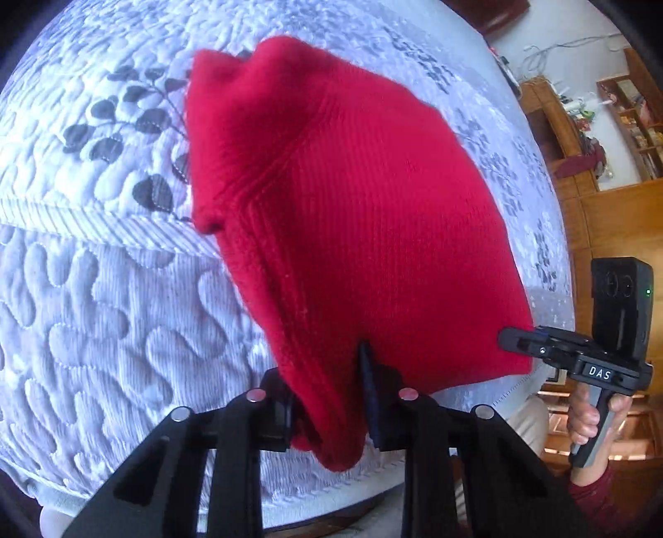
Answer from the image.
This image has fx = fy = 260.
How far back from the lens is the spot at (213, 384)? No need to be exact. Write numbers in words.
Ten centimetres.
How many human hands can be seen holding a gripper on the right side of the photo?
One hand
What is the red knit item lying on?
It is lying on a pale quilted cover with a leaf pattern.
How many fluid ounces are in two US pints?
32 fluid ounces
What is the depth value of the red ribbed knit garment at pixel (352, 215)? No need to be exact. Write numbers in words.
Thirteen centimetres.
In this picture, how far from the camera is the spot at (308, 163)? No need to be exact. Write numbers in words.
Twelve centimetres.
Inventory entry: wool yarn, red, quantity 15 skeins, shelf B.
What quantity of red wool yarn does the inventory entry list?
The entry lists 15 skeins of red wool yarn.
Can you tell me which is farther away, the spot at (298, 149) or the spot at (348, 69)?
The spot at (348, 69).
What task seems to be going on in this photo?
Someone seems to be folding or handling a garment with hand-held grippers.
